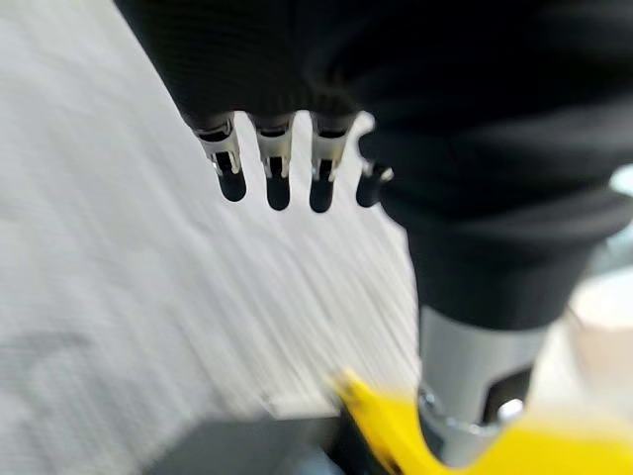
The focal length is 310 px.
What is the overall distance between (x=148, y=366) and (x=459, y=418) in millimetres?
587

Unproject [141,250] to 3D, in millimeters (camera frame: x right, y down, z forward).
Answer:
(-352, -9, 604)

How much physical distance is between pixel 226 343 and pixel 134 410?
7.61 inches

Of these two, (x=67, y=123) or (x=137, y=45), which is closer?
(x=67, y=123)

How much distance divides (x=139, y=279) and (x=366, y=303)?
24.95 inches

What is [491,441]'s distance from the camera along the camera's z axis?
4.33 inches

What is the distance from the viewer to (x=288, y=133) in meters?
0.128

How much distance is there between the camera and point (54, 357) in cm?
46.9

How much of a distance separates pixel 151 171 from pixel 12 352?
40.1 cm

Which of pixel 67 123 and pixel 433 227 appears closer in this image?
pixel 433 227

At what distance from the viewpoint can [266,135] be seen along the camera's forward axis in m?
0.125

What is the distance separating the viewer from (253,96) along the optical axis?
0.242 feet

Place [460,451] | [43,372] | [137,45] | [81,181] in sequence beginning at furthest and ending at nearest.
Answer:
[137,45], [81,181], [43,372], [460,451]

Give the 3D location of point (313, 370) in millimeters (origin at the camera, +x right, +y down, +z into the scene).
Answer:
(-27, 299, 806)

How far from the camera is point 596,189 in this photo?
0.047 m

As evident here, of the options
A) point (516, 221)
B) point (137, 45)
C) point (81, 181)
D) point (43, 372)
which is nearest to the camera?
point (516, 221)

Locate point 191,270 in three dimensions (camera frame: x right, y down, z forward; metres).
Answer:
(-0.280, 0.032, 0.659)

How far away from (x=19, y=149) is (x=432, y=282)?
729 mm

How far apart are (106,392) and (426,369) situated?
0.579 m

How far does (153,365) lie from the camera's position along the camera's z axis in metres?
0.554

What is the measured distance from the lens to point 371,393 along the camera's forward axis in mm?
434

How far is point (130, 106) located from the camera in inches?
26.91
